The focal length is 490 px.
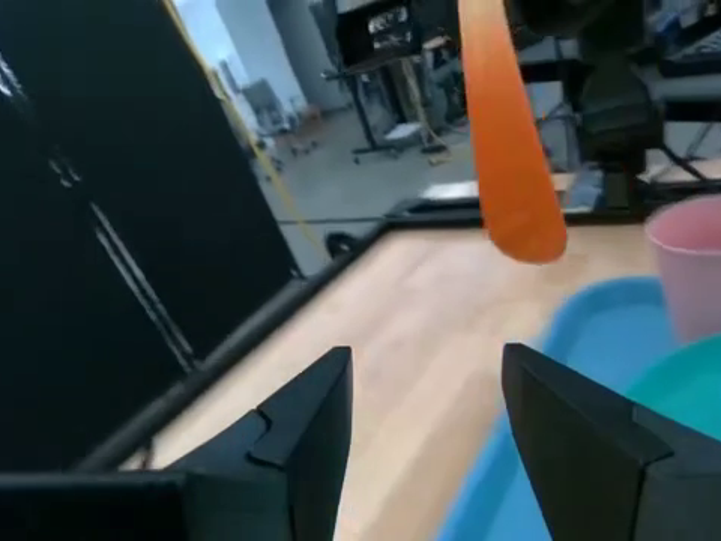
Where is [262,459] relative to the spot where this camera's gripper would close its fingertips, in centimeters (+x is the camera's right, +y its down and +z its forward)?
(-2.6, 0.3, -4.8)

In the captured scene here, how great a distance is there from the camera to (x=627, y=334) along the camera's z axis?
41.5 cm

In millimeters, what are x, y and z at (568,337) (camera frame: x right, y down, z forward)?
(187, 60, 429)

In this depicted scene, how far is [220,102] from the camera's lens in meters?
2.555

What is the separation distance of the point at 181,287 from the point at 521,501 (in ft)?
7.396

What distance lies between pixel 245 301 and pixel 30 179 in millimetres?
1103

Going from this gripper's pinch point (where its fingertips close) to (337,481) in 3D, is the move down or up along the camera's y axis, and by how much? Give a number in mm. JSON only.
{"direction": "down", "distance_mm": 18}

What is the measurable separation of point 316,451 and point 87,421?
2.346 meters

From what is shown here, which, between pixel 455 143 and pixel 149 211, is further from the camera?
pixel 455 143

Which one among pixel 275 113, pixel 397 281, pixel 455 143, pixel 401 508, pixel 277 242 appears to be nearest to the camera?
pixel 401 508

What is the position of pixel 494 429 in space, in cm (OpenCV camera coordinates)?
(9.9, 11.6, 35.2)

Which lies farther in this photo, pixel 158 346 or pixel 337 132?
pixel 337 132

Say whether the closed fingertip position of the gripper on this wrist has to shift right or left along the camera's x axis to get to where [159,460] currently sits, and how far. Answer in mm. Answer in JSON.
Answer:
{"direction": "left", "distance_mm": 221}

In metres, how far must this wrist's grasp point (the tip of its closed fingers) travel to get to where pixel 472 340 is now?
0.397

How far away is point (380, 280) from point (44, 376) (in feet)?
5.984

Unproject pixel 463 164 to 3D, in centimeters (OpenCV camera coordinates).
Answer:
(77.8, -79.8, 364.5)

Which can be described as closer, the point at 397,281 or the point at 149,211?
the point at 397,281

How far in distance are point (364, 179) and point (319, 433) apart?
4166mm

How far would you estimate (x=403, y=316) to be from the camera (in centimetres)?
57.8

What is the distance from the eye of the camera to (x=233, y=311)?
2572 mm

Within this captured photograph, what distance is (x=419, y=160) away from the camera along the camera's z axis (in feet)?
13.644

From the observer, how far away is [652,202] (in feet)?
1.841

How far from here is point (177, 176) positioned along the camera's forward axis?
2.372 m

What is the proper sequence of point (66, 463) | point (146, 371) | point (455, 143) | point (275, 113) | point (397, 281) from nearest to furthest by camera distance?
point (397, 281)
point (66, 463)
point (146, 371)
point (455, 143)
point (275, 113)

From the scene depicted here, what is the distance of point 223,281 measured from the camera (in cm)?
253.4

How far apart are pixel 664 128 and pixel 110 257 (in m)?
2.136

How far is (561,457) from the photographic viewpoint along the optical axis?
3.05 inches
